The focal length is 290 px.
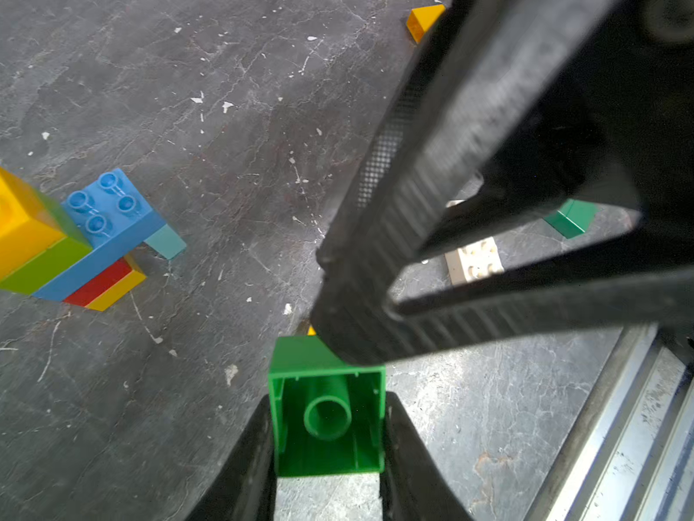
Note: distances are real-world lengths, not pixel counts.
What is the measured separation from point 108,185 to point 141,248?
0.060 metres

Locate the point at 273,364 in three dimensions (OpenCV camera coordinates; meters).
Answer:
(-0.021, 0.028, 0.083)

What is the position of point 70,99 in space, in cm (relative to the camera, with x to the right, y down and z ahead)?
(-21.8, -11.8, 21.0)

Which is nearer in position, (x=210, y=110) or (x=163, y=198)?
(x=163, y=198)

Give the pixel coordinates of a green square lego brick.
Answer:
(296, 356)

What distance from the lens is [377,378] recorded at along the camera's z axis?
8.5 centimetres

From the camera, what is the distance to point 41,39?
0.218m

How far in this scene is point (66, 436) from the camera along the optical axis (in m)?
0.159

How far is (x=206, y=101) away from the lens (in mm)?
233

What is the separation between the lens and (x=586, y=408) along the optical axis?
22.8 cm

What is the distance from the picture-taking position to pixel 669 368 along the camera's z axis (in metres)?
0.250

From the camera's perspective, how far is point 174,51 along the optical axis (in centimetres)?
24.0

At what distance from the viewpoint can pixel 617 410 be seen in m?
0.232

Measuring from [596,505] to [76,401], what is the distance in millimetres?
336

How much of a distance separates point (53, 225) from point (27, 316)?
4.19 inches

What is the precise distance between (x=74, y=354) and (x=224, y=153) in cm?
16.0

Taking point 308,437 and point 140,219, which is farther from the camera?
point 140,219

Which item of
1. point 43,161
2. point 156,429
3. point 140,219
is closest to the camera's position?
point 140,219
